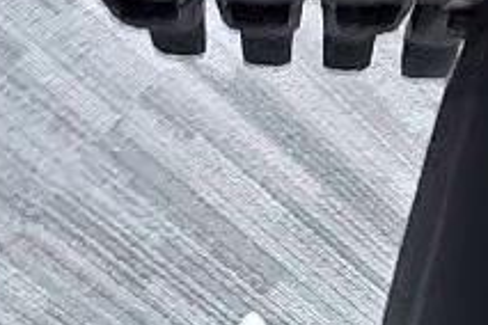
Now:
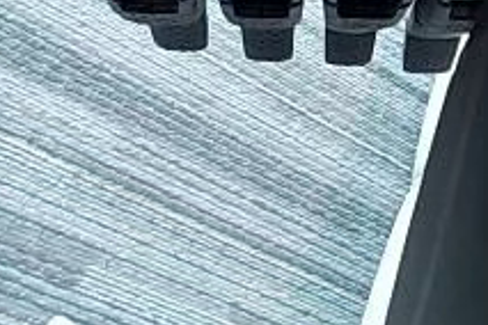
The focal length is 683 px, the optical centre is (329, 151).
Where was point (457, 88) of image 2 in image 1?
on the gripper
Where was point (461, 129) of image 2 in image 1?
on the gripper
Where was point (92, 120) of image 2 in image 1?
[303, 175]
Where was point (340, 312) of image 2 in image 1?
out of view
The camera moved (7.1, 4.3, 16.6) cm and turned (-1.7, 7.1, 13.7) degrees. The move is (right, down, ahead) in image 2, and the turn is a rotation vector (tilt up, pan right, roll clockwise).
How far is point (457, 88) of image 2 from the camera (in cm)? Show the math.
Match in image 1: it moves with the camera, so can't triangulate
Depth ~ 6.6 cm
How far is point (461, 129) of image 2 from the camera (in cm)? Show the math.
Match in image 1: it moves with the camera, so can't triangulate
Depth ~ 6.2 cm
